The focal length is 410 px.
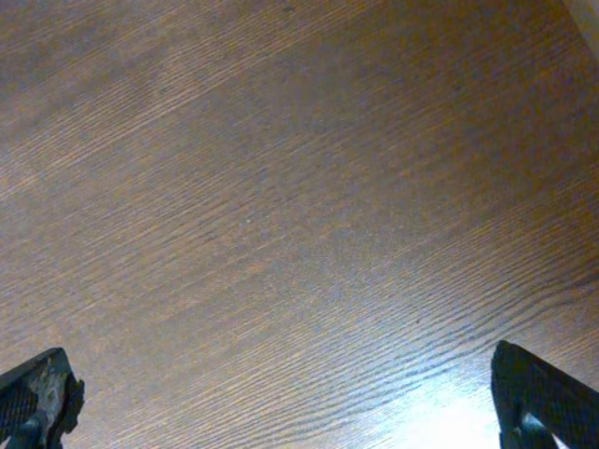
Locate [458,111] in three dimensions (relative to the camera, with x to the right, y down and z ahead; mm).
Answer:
(122, -87, 323)

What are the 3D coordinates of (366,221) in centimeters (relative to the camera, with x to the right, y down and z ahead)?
(5.0, -0.2, 31.4)

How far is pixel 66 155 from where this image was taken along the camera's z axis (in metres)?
0.30

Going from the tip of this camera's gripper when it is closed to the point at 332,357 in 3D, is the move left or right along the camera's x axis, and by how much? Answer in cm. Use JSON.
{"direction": "right", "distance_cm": 3.2}

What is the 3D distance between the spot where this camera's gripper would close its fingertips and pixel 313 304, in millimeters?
216

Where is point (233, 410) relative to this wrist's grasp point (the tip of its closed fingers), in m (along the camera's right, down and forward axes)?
(-0.041, 0.106, 0.206)

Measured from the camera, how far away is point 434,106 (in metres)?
0.32

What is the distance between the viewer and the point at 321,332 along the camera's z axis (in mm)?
307

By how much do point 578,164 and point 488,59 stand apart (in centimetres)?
10.5

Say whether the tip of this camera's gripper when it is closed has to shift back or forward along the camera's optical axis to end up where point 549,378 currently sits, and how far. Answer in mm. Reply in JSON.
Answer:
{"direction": "back", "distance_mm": 17}

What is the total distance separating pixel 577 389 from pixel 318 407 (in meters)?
0.26

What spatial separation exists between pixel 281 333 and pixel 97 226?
16.4 centimetres

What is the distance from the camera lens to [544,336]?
31.6 cm

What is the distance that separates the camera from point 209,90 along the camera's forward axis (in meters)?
0.31

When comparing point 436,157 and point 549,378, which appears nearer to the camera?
point 549,378

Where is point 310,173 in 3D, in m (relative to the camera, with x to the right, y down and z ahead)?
(0.007, -0.039, 0.314)

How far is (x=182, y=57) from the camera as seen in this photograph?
12.35 inches

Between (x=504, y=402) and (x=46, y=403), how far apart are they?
0.09m

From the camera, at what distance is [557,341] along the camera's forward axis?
1.037 feet

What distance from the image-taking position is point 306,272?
30.9cm

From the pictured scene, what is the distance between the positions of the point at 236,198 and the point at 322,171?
6.9 centimetres

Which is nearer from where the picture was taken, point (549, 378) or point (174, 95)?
point (549, 378)

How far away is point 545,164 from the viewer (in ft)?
1.06

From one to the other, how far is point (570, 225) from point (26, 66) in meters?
0.44
